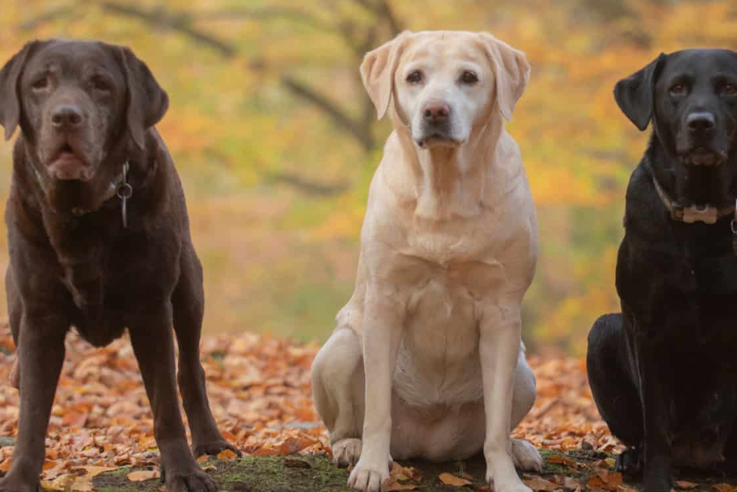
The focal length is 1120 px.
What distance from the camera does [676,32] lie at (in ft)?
39.7

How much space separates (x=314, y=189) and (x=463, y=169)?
37.8 ft

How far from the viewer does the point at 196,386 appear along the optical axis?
4712mm

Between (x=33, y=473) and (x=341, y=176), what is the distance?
1340 cm

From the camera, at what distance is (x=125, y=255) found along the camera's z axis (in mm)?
3878

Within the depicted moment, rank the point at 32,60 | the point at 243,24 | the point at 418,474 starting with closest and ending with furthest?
the point at 32,60 < the point at 418,474 < the point at 243,24

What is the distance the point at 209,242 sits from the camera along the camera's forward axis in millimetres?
15988

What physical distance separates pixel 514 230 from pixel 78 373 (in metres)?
3.94

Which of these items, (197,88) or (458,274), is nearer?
(458,274)

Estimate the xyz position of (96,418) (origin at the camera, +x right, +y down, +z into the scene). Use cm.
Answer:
(-149, 94, 627)

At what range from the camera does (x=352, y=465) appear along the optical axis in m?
4.56

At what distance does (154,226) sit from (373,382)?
101 cm

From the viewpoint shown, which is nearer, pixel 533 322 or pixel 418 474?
pixel 418 474

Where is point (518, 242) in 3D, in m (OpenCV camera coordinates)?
(0.56, -0.01, 4.17)

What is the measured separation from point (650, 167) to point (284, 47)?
11870mm

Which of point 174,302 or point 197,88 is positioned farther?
point 197,88

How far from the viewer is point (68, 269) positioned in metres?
3.81

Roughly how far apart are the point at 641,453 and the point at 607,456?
463 mm

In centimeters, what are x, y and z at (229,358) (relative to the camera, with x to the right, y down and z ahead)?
(-99, 80, 810)

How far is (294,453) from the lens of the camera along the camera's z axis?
4892 mm

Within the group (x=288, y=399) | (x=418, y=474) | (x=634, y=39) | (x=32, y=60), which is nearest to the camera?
(x=32, y=60)

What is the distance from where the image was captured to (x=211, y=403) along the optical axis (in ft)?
22.9

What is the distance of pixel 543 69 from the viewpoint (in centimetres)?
1303
